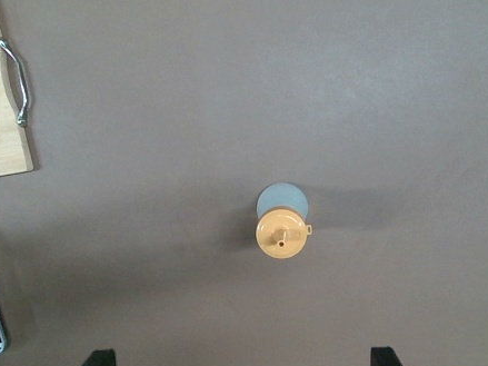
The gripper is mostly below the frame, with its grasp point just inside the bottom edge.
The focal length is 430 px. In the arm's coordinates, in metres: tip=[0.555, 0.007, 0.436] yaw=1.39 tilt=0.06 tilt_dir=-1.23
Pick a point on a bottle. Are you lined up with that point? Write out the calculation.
Bottle: pixel (282, 223)
Going straight down, the gripper lands at: (276, 213)
Offset right in the image ≈ 0.008 m
Offset up in the image ≈ -0.008 m
Image right, in the arm's axes = (cos(yaw), sin(yaw)) = (cos(1.39), sin(1.39)) = (0.180, 0.984)
Image up, in the arm's axes = (-sin(yaw), cos(yaw)) = (-0.984, 0.180)
Move = offset right × image right + offset up × image up = 0.008 × (0.180, 0.984) + (-0.008) × (-0.984, 0.180) = (0.009, 0.006) m
New position = tip + move = (0.555, 0.007) + (0.009, 0.006) = (0.564, 0.013) m
Distance to move = √(0.009² + 0.006²) = 0.011 m
Lined up (within 0.02 m)? 0.011 < 0.02, so yes
